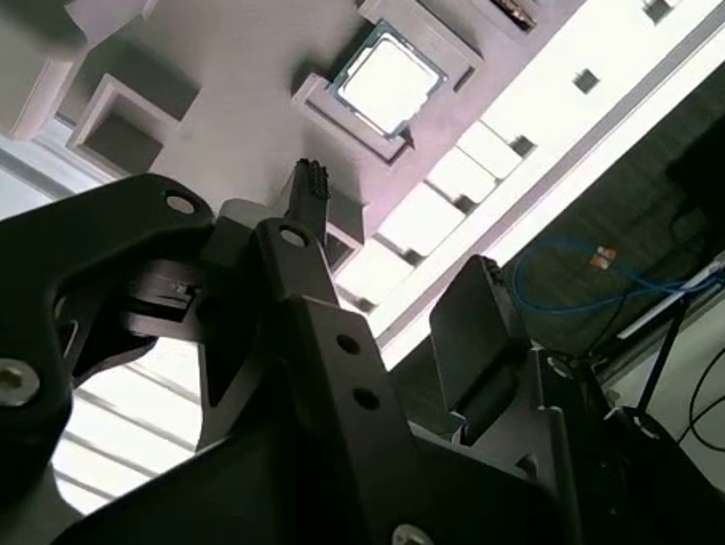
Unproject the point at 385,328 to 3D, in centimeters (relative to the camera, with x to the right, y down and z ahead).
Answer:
(1.3, 3.2, 36.6)

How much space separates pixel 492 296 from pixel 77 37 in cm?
11.1

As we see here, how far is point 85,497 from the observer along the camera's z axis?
0.440 meters

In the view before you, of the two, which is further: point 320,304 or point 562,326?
point 562,326

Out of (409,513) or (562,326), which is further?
(562,326)

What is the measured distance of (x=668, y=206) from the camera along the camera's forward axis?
1296 millimetres

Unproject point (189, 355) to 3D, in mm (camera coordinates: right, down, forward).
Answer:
(-103, 50, 373)

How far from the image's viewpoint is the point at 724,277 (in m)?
1.087

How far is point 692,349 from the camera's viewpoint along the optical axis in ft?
4.352

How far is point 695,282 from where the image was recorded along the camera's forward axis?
1.099 meters

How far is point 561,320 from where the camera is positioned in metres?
1.453

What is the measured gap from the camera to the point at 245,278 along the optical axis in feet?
0.358

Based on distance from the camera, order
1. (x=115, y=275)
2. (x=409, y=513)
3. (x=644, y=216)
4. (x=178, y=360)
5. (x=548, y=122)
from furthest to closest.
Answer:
1. (x=644, y=216)
2. (x=178, y=360)
3. (x=548, y=122)
4. (x=115, y=275)
5. (x=409, y=513)

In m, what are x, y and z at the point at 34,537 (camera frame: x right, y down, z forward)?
(-0.032, 0.026, 0.061)

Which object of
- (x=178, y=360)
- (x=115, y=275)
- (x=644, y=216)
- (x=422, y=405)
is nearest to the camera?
(x=115, y=275)

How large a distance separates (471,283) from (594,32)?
18.6 cm

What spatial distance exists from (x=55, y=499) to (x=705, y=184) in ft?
4.281

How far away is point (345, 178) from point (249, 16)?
0.277 feet

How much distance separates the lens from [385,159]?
290 millimetres

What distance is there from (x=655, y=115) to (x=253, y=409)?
27.6 centimetres

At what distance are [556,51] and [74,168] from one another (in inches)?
9.22

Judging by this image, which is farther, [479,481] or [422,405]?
[422,405]

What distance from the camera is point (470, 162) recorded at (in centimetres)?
31.2
